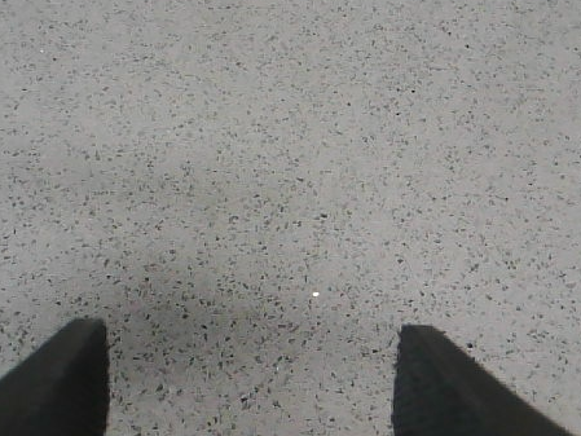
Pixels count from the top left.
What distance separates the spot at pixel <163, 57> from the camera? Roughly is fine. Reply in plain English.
Close to 37 centimeters.

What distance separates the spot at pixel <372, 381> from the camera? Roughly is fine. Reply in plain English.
Close to 30 centimeters.

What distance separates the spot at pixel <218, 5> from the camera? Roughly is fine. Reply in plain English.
Close to 39 centimeters.

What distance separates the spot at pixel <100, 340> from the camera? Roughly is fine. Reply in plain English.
Close to 11 centimeters.

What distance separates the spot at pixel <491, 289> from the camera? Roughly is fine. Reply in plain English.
Close to 33 centimeters.

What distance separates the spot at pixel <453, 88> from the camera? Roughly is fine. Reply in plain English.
Close to 38 centimeters.

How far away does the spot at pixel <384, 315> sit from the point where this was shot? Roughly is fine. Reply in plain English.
That's 31 centimeters.

